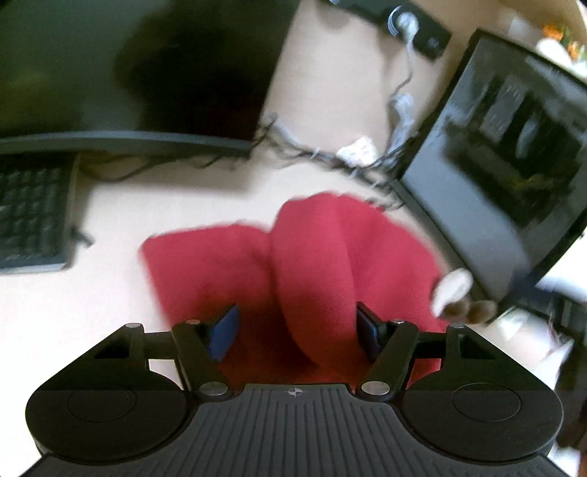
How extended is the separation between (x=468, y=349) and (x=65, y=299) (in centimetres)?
27.6

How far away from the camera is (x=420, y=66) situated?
0.434m

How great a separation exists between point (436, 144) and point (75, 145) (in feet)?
1.843

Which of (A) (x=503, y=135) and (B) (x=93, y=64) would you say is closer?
(B) (x=93, y=64)

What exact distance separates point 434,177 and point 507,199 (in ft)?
0.533

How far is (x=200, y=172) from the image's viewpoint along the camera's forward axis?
1.189ft

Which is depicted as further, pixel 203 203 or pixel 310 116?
pixel 310 116

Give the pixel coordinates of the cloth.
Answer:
(391, 263)

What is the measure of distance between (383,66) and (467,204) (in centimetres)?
30.0

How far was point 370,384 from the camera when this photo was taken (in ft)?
0.209

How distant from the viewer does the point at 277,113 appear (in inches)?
17.54

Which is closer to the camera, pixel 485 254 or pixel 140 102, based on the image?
pixel 140 102

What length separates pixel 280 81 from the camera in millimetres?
405

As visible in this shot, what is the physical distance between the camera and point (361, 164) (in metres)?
0.535

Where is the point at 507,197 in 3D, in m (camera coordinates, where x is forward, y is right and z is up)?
(0.334, 0.337, 0.069)

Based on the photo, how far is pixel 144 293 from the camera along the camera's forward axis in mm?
213

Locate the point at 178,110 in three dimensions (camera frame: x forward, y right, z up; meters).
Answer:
(0.209, -0.103, 0.116)

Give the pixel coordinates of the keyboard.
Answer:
(29, 217)

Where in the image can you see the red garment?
(294, 272)

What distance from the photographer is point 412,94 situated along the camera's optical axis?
1.562ft
